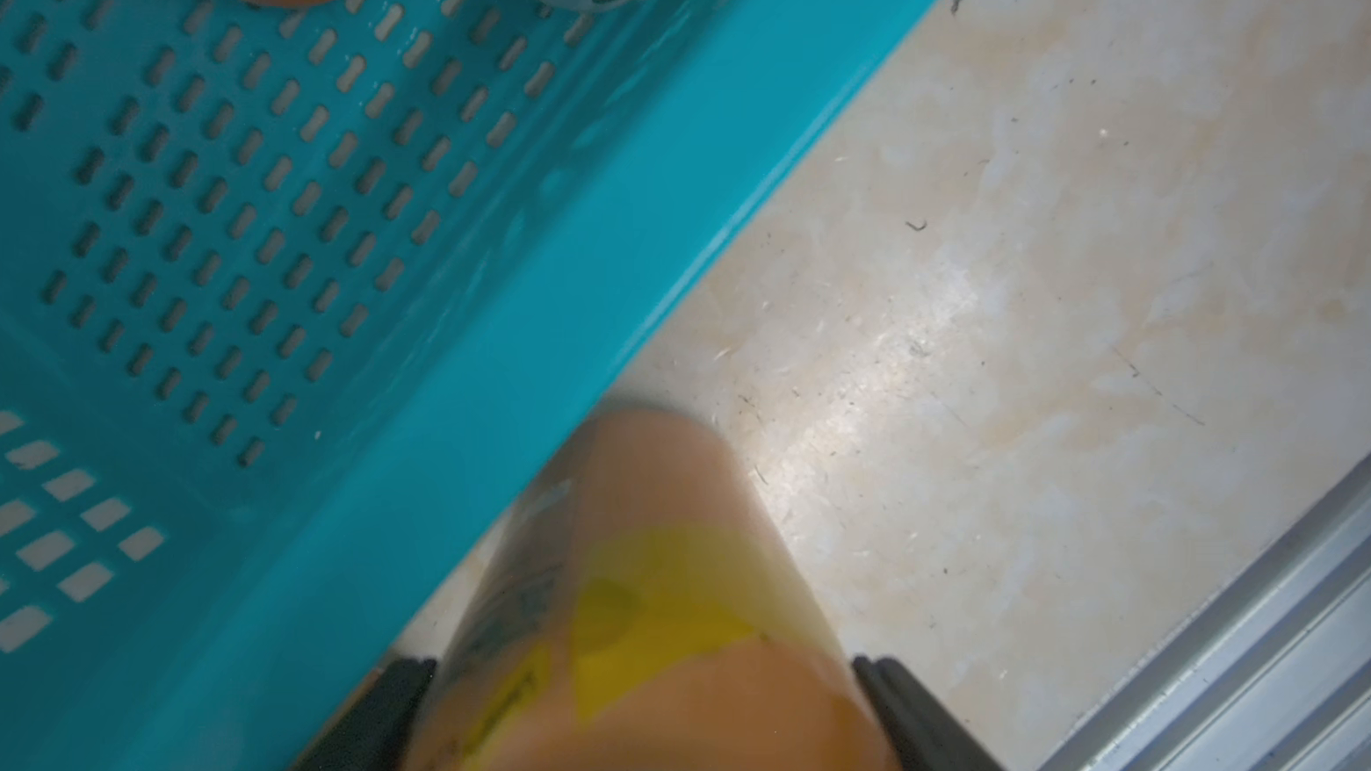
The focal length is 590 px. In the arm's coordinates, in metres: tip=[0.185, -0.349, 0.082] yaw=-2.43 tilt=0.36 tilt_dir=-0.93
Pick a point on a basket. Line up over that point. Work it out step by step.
Basket: pixel (211, 277)
Going straight down, the gripper lands at: (617, 502)
Error right in the picture ≈ -0.103 m
Error up in the picture ≈ 0.058 m
Picture right, in the arm's axes = (cos(yaw), sin(yaw)) = (cos(-2.43), sin(-2.43)) = (-0.757, -0.653)
Picture up, in the arm's axes = (-sin(yaw), cos(yaw)) = (0.653, -0.757)
Move = error right × picture right + error up × picture up = -0.103 × (-0.757, -0.653) + 0.058 × (0.653, -0.757) = (0.116, 0.023) m
New position = tip + move = (0.185, -0.349) + (0.116, 0.023) = (0.301, -0.326) m
Distance to move = √(0.116² + 0.023²) = 0.118 m
Already lined up (within 0.02 m)? 0.118 ≥ 0.02, so no
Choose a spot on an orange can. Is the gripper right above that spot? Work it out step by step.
Orange can: pixel (644, 694)
Going straight down, the gripper lands at: (617, 502)
Error right in the picture ≈ 0.001 m
Error up in the picture ≈ 0.021 m, after correcting for the viewing angle (in raw pixels, the point is below the landing spot)
Picture right, in the arm's axes = (cos(yaw), sin(yaw)) = (cos(-2.43), sin(-2.43)) = (-0.757, -0.653)
Picture up, in the arm's axes = (-sin(yaw), cos(yaw)) = (0.653, -0.757)
Move = error right × picture right + error up × picture up = 0.001 × (-0.757, -0.653) + 0.021 × (0.653, -0.757) = (0.013, -0.017) m
New position = tip + move = (0.185, -0.349) + (0.013, -0.017) = (0.198, -0.366) m
Distance to move = √(0.013² + (-0.017)²) = 0.021 m
Lined up (within 0.02 m)? 0.021 ≥ 0.02, so no
